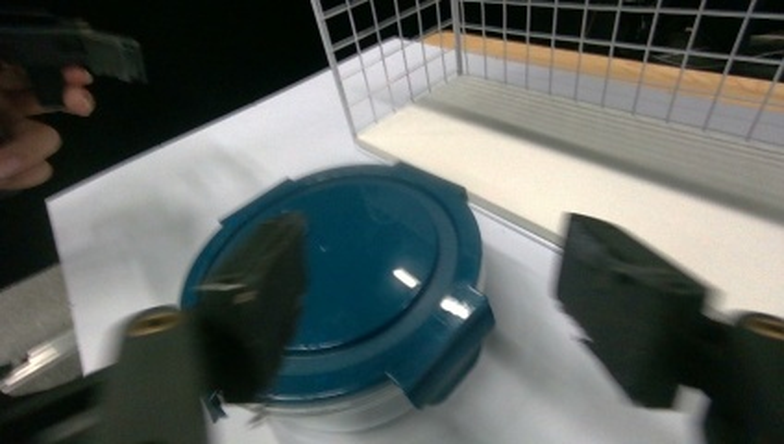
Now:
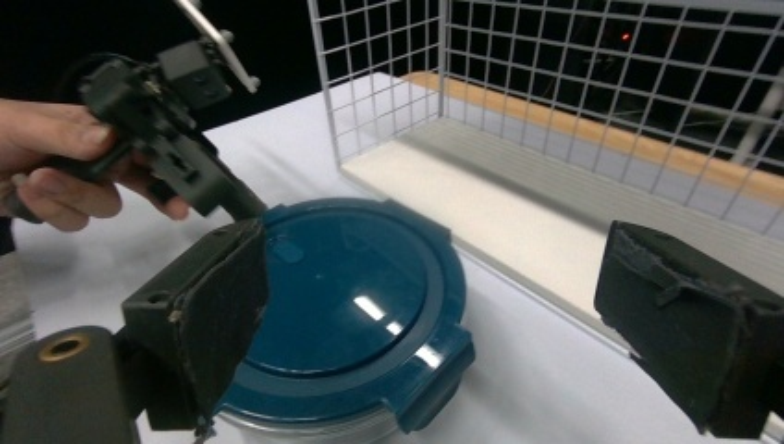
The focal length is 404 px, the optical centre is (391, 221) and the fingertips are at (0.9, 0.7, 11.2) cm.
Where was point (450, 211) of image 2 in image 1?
[472, 171]
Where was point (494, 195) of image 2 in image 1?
[520, 150]
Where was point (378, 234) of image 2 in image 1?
[388, 198]
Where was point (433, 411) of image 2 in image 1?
[452, 381]
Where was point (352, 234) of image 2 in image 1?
[359, 200]
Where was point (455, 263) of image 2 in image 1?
[470, 221]
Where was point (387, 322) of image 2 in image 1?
[396, 289]
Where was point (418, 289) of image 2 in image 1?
[430, 252]
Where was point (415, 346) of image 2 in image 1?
[426, 313]
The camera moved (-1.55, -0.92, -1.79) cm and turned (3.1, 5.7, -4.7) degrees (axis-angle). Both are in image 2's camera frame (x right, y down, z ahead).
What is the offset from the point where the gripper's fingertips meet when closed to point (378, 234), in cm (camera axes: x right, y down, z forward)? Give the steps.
In image 1: (388, 198)
Lens distortion: small
With the camera's turn undone = (388, 198) rotated by (-3.1, -5.7, 4.7) degrees = (349, 218)
Shift in x = 349 - 378 = -29 px
Pixels from centre = 349 - 391 = -42 px
Depth = (focal length * move right - pixels from centre * move ahead) / shift = (404 * (-1.55) - (-42) * (-1.79)) / (-29) = (-626.2 - 75.18) / (-29) = -701.38 / (-29) = 24.2 cm
Right of the camera = (x - centre x) * depth / focal length = (378 - 391) * 24.2 / 404 = -0.8 cm
Down from the camera = (y - centre y) * depth / focal length = (234 - 221) * 24.2 / 404 = 0.8 cm
Offset = (right, down, depth) - fingertips = (-0.8, 0.8, 24.2) - (0.9, 0.7, 11.2) = (-1.7, 0.1, 13.0) cm
Is that point where the fingertips would close? no
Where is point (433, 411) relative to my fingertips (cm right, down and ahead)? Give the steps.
In image 1: (452, 381)
Lens distortion: small
With the camera's turn undone = (452, 381) rotated by (-3.1, -5.7, 4.7) degrees = (398, 408)
Shift in x = 398 - 433 = -35 px
Pixels from centre = 398 - 391 = 7 px
Depth = (focal length * move right - pixels from centre * move ahead) / shift = (404 * (-1.55) - 7 * (-1.79)) / (-35) = (-626.2 - (-12.53)) / (-35) = -613.67 / (-35) = 17.5 cm
Right of the camera = (x - centre x) * depth / focal length = (433 - 391) * 17.5 / 404 = 1.8 cm
Down from the camera = (y - centre y) * depth / focal length = (411 - 221) * 17.5 / 404 = 8.2 cm
Offset = (right, down, depth) - fingertips = (1.8, 8.2, 17.5) - (0.9, 0.7, 11.2) = (0.9, 7.5, 6.3) cm
Is that point where the fingertips would close? no
